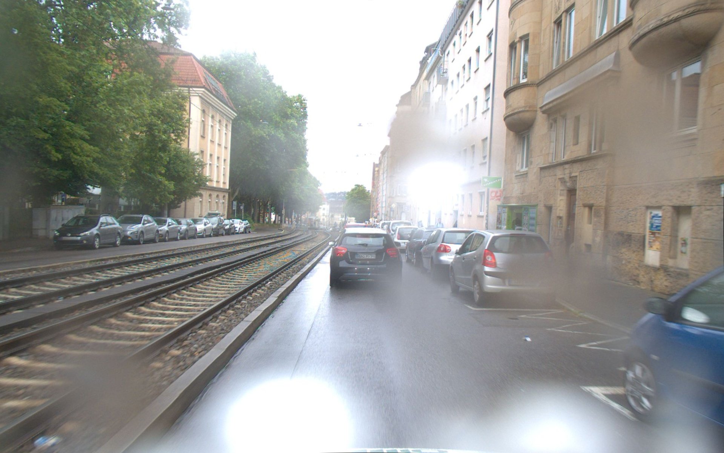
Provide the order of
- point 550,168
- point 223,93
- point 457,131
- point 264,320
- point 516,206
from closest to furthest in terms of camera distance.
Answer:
point 264,320
point 550,168
point 516,206
point 457,131
point 223,93

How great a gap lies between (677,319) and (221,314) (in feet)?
24.1

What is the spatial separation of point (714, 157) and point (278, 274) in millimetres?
11339

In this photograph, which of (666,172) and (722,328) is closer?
(722,328)

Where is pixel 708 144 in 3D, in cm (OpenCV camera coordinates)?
(676, -149, 1208)

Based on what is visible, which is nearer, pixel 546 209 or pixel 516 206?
pixel 546 209

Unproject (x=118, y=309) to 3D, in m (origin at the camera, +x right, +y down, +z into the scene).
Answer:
(-3.96, 1.31, 9.68)

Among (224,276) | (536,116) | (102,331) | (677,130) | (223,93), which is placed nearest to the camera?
(102,331)

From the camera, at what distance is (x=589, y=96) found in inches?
728

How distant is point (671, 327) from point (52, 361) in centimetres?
617

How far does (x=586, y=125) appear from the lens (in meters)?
18.7

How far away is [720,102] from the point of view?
1176 cm

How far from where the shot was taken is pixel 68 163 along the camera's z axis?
24.6m

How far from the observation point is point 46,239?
31.0 m

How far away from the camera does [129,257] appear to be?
2034 cm

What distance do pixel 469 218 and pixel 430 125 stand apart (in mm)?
22833

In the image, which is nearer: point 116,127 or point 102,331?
point 102,331

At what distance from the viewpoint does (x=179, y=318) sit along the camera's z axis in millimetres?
10010

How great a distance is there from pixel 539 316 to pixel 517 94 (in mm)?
15306

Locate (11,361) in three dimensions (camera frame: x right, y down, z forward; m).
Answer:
(-3.75, 1.39, 6.41)

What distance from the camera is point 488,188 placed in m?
31.9

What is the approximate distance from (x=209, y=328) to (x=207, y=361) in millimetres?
2785

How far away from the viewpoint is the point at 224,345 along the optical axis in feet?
22.4
